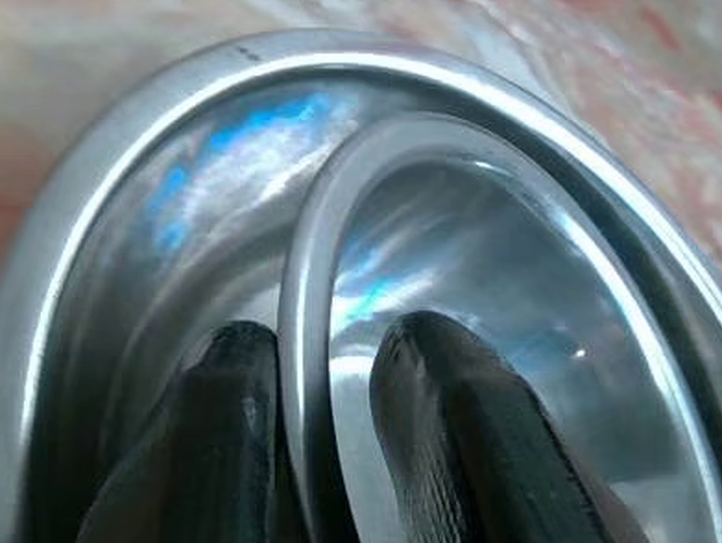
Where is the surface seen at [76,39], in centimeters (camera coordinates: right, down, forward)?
(-6.7, -5.5, 17.1)

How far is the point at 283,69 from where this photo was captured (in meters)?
0.139

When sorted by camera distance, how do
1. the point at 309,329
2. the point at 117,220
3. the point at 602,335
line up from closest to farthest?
the point at 309,329 < the point at 117,220 < the point at 602,335

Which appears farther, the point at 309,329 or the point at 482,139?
the point at 482,139

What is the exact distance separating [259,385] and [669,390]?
129 millimetres

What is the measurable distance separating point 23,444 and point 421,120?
87 millimetres

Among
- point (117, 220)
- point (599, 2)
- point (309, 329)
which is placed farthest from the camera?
point (599, 2)

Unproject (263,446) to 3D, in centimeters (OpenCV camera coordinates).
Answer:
(-0.9, 1.6, 6.8)

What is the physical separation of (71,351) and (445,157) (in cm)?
7.6

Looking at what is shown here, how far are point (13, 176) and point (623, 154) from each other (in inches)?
8.81

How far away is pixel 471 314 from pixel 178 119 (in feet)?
0.256

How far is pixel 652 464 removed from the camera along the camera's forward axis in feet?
0.568

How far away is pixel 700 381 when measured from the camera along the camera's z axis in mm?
176

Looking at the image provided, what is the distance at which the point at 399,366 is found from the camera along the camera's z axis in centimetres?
9.2

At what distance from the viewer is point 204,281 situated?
13.7cm

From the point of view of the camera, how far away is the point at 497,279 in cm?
16.7

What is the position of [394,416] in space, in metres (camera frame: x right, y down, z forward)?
(0.004, 0.018, 0.092)

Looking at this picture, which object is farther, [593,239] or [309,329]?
[593,239]

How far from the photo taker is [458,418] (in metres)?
0.073

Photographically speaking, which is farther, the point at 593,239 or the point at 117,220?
the point at 593,239

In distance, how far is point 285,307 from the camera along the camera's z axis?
9.4 centimetres

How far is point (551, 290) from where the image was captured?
172 mm

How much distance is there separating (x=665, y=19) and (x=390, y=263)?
0.287m
